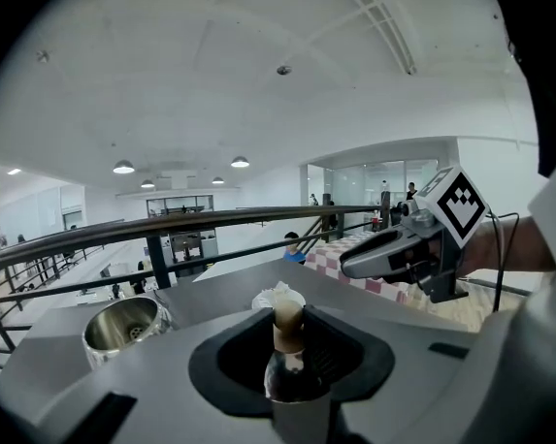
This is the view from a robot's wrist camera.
real distance the spot at (372, 142) to the spot at (361, 296): 3.00 m
depth diff the spot at (196, 220) - the spot at (361, 296): 0.21 m
depth reading for the spot at (365, 178): 4.13 m
the spot at (334, 186) depth from viewpoint: 4.93 m
the spot at (289, 118) depth (from camera): 3.55 m
the spot at (372, 142) vs the spot at (204, 163) closest: The spot at (372, 142)
point-to-point distance the spot at (196, 220)–the spot at (365, 178): 4.91 m
